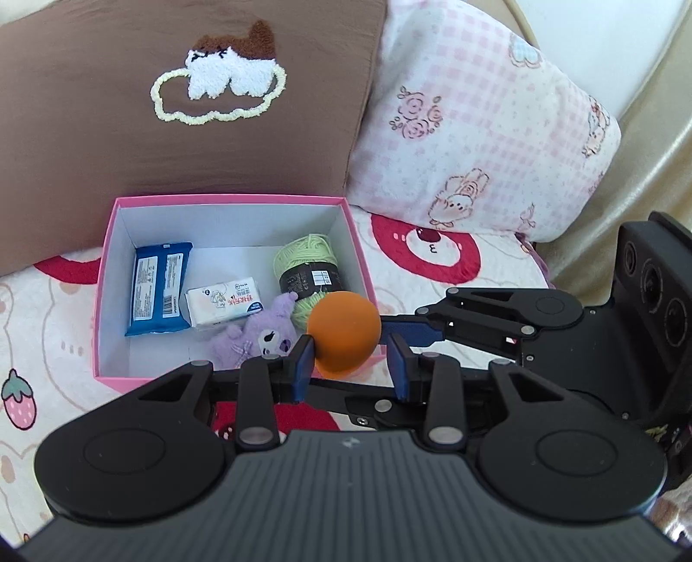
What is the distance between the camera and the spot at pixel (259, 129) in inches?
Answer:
13.4
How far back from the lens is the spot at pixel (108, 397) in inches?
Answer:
10.8
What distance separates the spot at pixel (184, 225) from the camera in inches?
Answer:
14.4
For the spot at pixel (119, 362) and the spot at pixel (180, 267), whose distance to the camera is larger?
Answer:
spot at pixel (180, 267)
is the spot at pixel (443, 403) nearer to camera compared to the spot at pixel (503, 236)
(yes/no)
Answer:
yes
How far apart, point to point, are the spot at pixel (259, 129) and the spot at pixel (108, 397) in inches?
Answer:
14.3
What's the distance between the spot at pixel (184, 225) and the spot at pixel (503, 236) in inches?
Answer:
24.5
